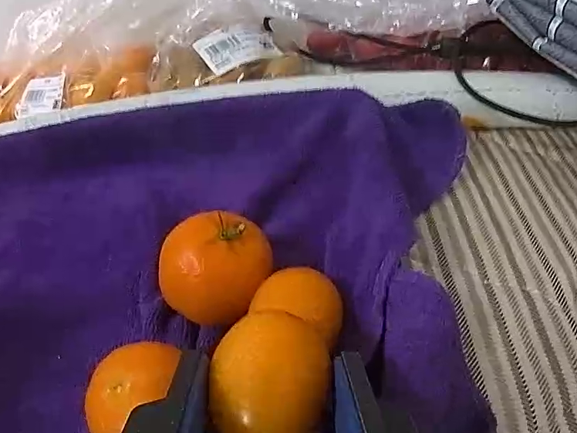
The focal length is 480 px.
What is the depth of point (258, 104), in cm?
24.2
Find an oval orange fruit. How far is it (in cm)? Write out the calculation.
Pixel: (215, 258)
Opposite edges: (182, 314), (241, 216)
Apparent size = sqrt((241 - 182)^2 + (314 - 216)^2) = 114 px
Actual size: about 4.1 cm
Distance from the camera = focal length * actual size / apparent size = 480 * 4.1 / 114 = 17.3 cm
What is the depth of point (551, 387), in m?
0.14
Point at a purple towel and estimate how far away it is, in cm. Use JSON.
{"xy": [52, 223], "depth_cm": 24.3}
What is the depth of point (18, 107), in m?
0.34
